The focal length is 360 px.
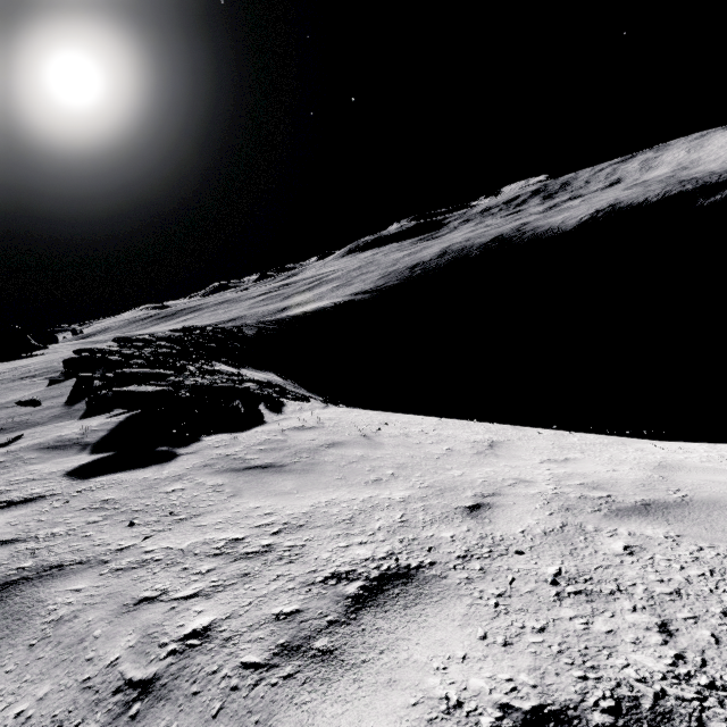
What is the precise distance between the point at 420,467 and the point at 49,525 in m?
3.91

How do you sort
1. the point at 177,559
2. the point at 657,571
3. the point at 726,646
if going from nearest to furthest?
the point at 726,646 → the point at 657,571 → the point at 177,559

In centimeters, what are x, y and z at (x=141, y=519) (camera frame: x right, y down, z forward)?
(-202, 142, 331)

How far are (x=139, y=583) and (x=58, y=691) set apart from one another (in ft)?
2.15

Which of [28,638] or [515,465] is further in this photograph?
[515,465]

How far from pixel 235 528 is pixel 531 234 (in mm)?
88194

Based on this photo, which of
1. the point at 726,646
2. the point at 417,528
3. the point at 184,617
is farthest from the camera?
the point at 417,528

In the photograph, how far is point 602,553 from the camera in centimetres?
220

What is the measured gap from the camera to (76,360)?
14359mm

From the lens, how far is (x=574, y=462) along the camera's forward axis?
4840 millimetres

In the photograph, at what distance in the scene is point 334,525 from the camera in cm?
292

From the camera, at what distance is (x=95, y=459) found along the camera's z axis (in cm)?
554

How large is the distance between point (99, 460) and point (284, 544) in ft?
14.6

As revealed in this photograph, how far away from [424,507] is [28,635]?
2642mm

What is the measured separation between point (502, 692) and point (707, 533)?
2.17 m

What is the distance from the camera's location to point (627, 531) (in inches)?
99.0

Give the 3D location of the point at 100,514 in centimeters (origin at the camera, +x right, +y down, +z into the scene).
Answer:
(-251, 144, 347)

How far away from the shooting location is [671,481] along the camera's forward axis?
12.2 ft

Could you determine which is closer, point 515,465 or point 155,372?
point 515,465

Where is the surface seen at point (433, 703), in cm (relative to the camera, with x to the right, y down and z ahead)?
(23, 112, 119)

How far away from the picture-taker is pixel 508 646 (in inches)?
56.7

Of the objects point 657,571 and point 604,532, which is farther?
point 604,532

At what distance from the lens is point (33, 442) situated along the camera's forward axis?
21.5 ft
